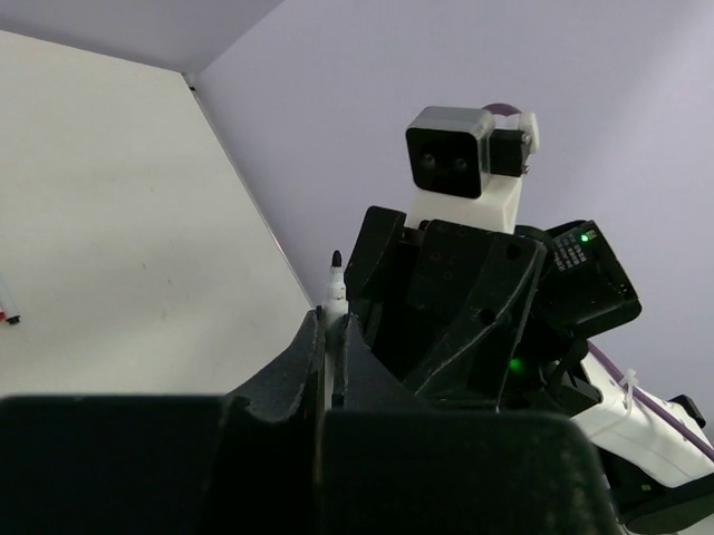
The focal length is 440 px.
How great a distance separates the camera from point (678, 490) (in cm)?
40.2

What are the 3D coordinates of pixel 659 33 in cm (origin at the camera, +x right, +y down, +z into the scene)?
(41.9, -32.6, 59.5)

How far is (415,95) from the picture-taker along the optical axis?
70.5cm

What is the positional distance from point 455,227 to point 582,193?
1.820 ft

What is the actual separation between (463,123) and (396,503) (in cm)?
21.3

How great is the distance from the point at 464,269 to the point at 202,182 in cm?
55.6

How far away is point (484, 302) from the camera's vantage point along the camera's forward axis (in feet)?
0.624

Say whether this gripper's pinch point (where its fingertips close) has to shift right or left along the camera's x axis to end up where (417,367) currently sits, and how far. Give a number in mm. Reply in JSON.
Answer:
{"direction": "right", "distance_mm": 31}

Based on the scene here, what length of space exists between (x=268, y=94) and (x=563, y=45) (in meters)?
0.482

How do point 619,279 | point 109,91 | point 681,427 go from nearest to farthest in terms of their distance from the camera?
point 619,279
point 681,427
point 109,91

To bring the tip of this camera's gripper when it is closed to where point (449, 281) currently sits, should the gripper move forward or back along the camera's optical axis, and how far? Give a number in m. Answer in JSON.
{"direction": "forward", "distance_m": 0.070}

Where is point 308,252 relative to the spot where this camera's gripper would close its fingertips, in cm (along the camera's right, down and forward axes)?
(-8.4, -5.2, 68.6)

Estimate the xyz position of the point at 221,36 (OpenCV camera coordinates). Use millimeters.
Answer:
(-225, -394, 727)

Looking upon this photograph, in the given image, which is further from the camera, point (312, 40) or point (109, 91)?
point (312, 40)

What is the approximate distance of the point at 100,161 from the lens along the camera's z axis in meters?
0.517

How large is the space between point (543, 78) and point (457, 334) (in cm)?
61.1

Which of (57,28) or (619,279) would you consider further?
(57,28)

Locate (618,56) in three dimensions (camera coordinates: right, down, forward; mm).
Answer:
(375, -305, 615)

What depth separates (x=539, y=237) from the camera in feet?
0.898

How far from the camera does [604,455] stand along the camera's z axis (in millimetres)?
447

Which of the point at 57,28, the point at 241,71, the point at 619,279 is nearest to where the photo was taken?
the point at 619,279

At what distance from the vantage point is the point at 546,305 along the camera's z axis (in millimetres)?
267

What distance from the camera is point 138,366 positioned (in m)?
0.447

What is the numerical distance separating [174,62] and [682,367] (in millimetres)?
975

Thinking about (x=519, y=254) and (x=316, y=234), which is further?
(x=316, y=234)

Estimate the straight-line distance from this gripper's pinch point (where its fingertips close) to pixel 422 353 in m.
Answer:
0.087

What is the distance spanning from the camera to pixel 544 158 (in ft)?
2.223
